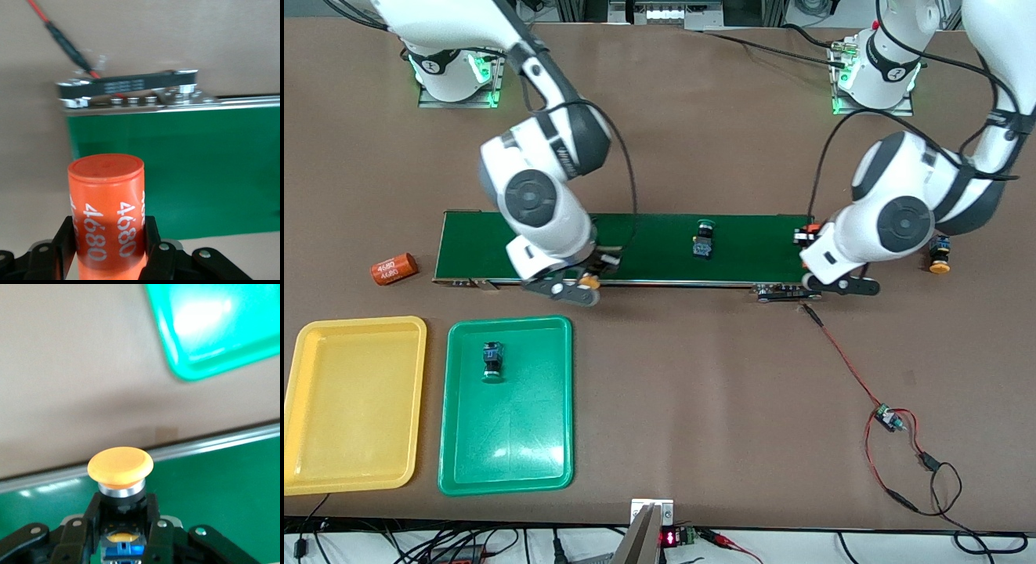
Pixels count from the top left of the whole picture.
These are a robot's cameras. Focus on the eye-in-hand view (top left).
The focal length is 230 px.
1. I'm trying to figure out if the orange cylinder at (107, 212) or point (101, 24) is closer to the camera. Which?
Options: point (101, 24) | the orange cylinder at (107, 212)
the orange cylinder at (107, 212)
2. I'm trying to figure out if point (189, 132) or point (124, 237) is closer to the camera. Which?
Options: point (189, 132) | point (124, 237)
point (124, 237)
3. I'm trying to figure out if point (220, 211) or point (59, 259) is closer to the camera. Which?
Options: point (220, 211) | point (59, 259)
point (59, 259)
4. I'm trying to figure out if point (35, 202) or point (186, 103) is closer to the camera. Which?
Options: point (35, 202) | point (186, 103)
point (186, 103)
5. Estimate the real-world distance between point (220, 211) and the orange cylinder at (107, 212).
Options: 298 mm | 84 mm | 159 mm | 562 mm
159 mm
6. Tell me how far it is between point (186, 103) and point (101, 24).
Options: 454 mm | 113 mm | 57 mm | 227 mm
113 mm
